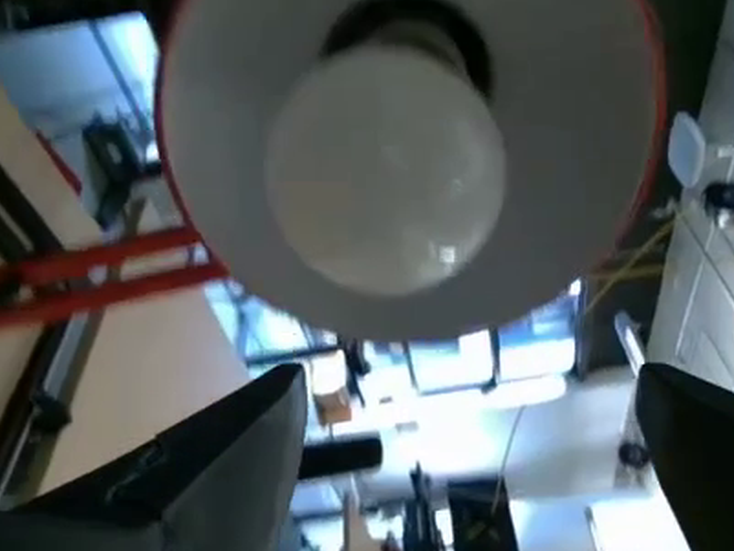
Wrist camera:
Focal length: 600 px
How far back from the lens is the white lightbulb at (383, 174)? -> Close to 4.8 in.
Straight-line distance, point (712, 0) to the white lightbulb at (383, 174)? -> roughly 148.6 in
How far would I have to move to get from point (205, 172) to point (110, 321) in a straight line? -> About 34.5 in, straight-line.
